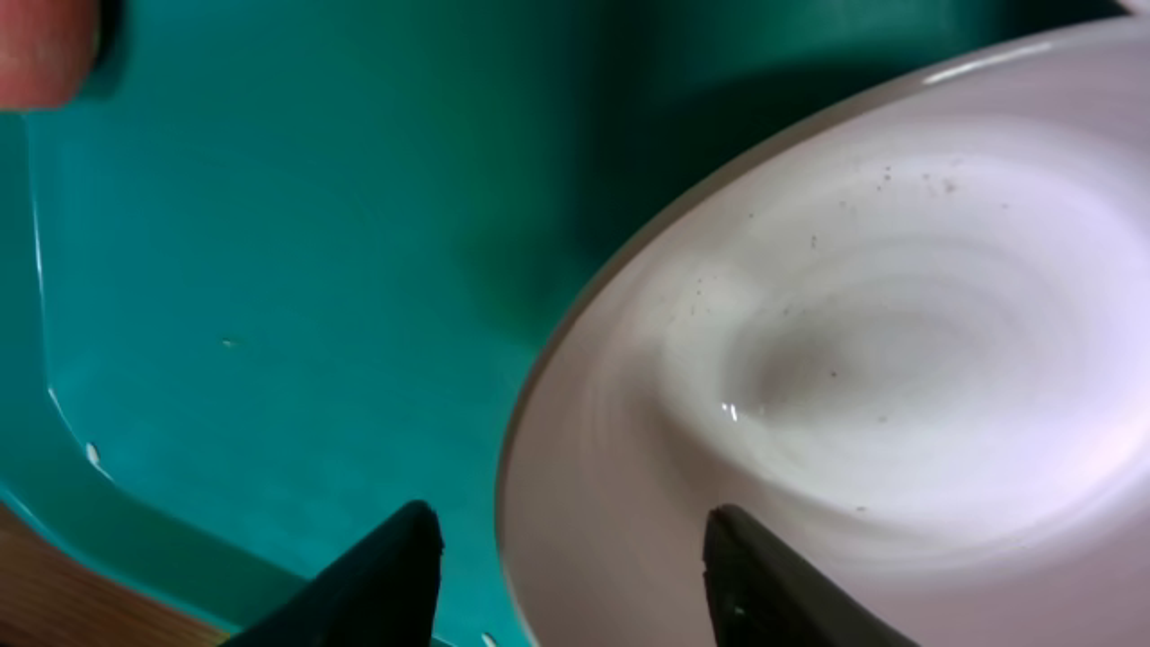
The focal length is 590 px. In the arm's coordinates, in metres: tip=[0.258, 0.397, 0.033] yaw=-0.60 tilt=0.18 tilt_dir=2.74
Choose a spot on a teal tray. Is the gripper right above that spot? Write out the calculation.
Teal tray: at (326, 198)
Where the gripper would land: (596, 420)
Gap right in the image ~ -0.054 m
Gap up in the image ~ 0.044 m
Image right, in the arm's axes = (cos(yaw), sin(yaw)) = (cos(-0.60), sin(-0.60)) = (0.825, -0.565)
Image up, in the arm's axes = (-sin(yaw), cos(yaw)) = (0.565, 0.825)
Move = gap right * image right + gap up * image up = -0.054 * (0.825, -0.565) + 0.044 * (0.565, 0.825) = (-0.020, 0.067) m
Goal = tip + move = (0.258, 0.397) + (-0.020, 0.067) = (0.238, 0.464) m
Distance to move = sqrt((-0.020)**2 + 0.067**2) = 0.070 m
Lined up (within 0.02 m)? 0.070 >= 0.02, so no
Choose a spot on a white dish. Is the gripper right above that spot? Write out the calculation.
White dish: at (849, 356)
Where the gripper would land: (596, 420)
Gap right in the image ~ 0.046 m
Gap up in the image ~ 0.022 m
Image right, in the arm's axes = (cos(yaw), sin(yaw)) = (cos(-0.60), sin(-0.60)) = (0.825, -0.565)
Image up, in the arm's axes = (-sin(yaw), cos(yaw)) = (0.565, 0.825)
Move = gap right * image right + gap up * image up = 0.046 * (0.825, -0.565) + 0.022 * (0.565, 0.825) = (0.050, -0.008) m
Goal = tip + move = (0.258, 0.397) + (0.050, -0.008) = (0.308, 0.389) m
Distance to move = sqrt(0.050**2 + (-0.008)**2) = 0.051 m
Lined up (within 0.02 m)? 0.051 >= 0.02, so no
